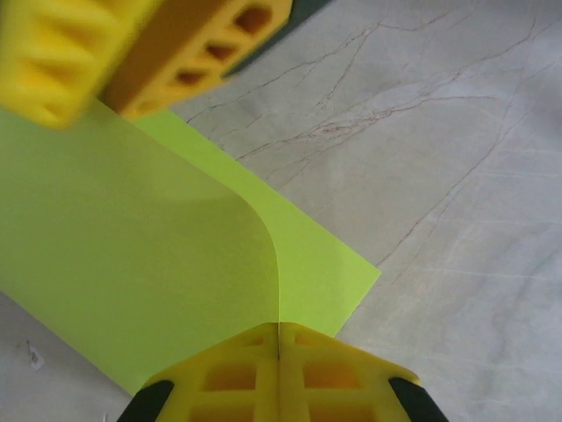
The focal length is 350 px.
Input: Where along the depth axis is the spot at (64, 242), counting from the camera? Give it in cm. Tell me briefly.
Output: It's roughly 13.5 cm from the lens.
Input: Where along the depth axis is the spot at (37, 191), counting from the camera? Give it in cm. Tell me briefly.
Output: It's roughly 13.5 cm from the lens.
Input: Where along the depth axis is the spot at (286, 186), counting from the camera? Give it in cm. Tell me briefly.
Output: It's roughly 13.8 cm from the lens.
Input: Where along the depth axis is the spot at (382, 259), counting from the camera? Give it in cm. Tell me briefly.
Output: It's roughly 13.5 cm from the lens.
